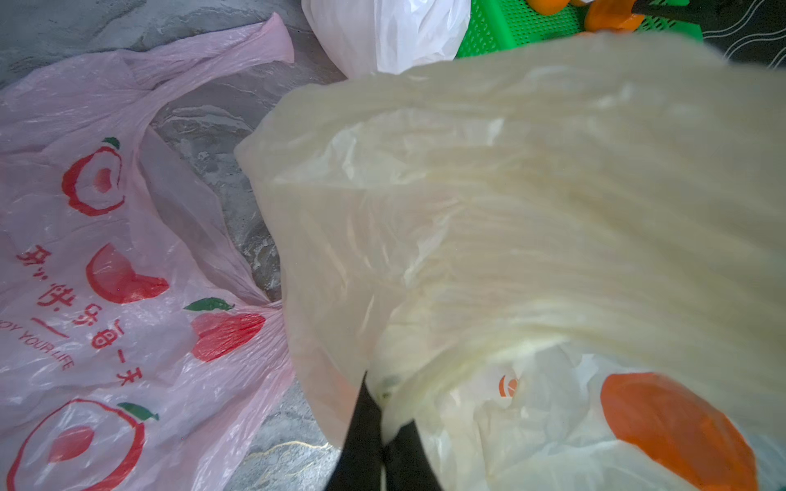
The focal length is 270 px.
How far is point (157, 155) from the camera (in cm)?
23.7
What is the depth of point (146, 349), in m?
0.20
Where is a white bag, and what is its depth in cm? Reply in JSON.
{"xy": [375, 36], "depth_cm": 20.7}
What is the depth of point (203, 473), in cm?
20.7
